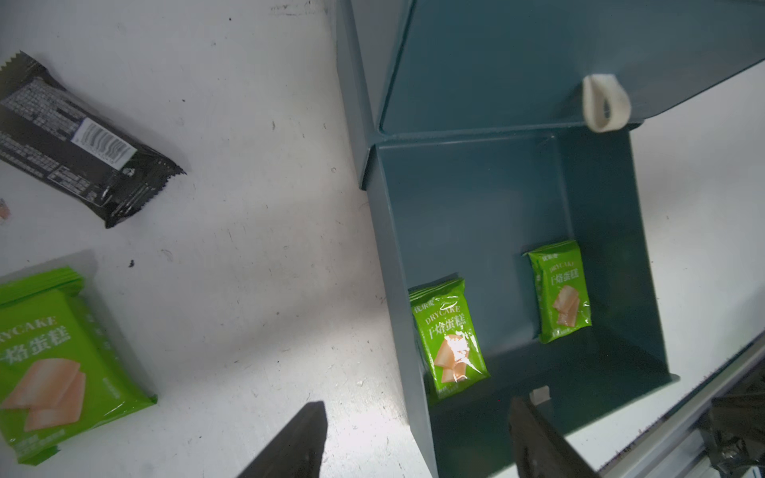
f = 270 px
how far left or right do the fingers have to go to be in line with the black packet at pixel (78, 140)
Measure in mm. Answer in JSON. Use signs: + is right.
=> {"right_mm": -169}
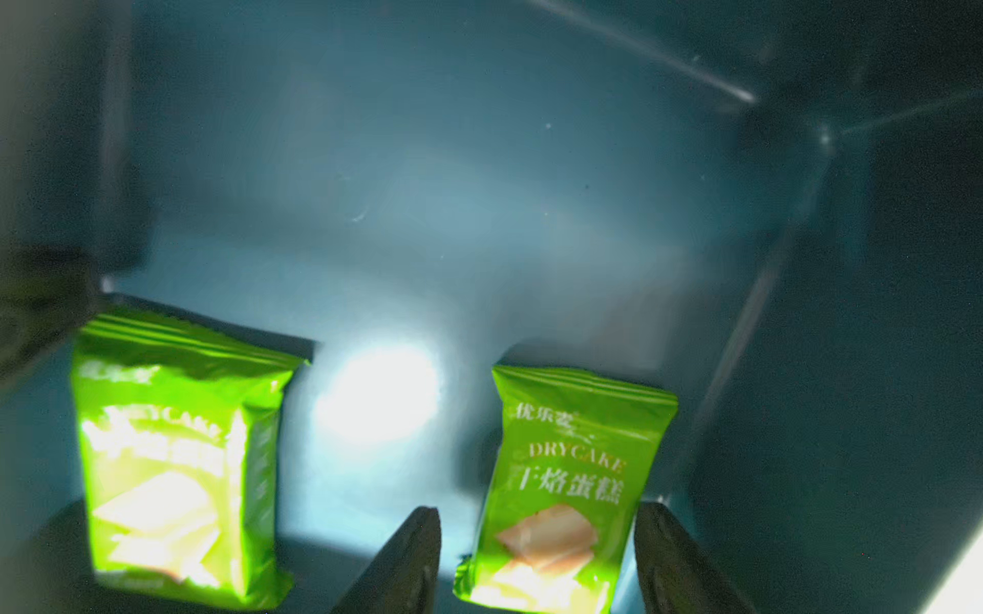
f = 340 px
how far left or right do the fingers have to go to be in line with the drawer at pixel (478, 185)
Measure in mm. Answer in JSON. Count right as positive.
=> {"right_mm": -12}
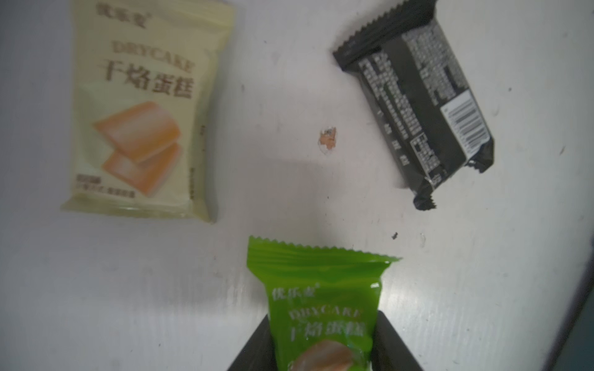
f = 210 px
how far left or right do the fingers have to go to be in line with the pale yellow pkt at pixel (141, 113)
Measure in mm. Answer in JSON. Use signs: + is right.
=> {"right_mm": -64}
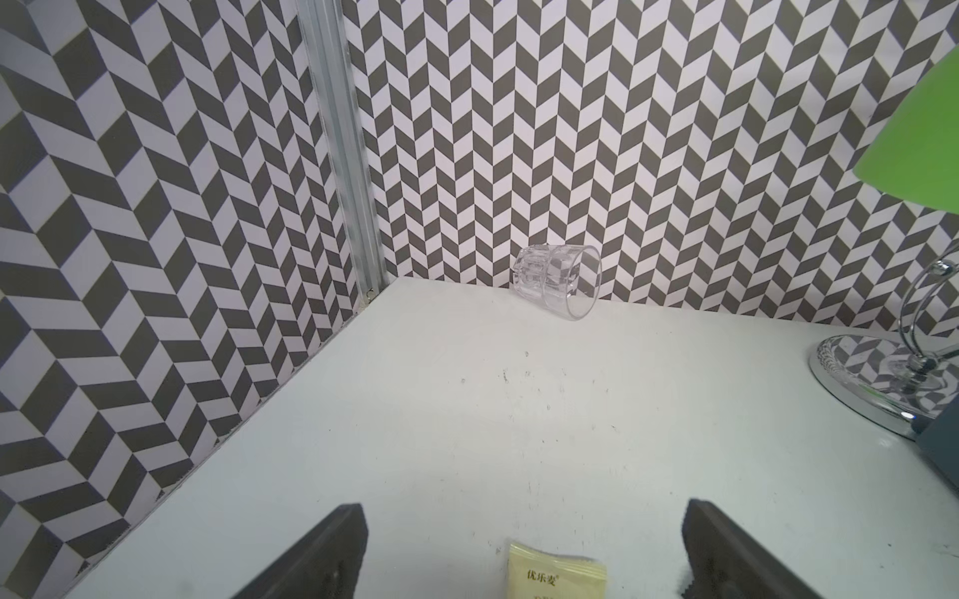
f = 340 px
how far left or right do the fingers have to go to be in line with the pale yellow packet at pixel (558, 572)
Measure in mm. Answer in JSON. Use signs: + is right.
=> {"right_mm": 40}
